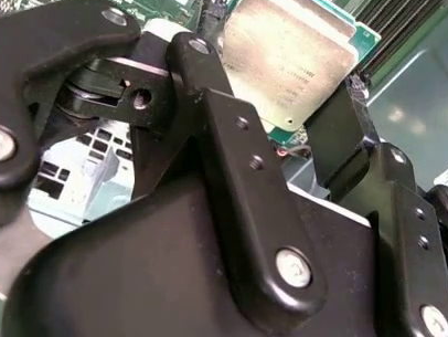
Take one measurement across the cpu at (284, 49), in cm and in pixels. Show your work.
True size ≈ 4.6 cm
Endpoints: (232, 2), (332, 92)
Apparent size = √((332 - 232)² + (92 - 2)²) = 135 px
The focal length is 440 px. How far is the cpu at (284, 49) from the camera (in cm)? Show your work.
Distance from the camera = focal length × true size / apparent size = 440 × 4.6 / 135 = 15.0 cm
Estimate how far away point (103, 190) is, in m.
0.271
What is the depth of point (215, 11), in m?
0.137
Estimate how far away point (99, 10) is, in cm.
10.5
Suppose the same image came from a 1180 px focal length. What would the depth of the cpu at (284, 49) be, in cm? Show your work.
Distance from the camera = focal length × true size / apparent size = 1180 × 4.6 / 135 = 40.2 cm
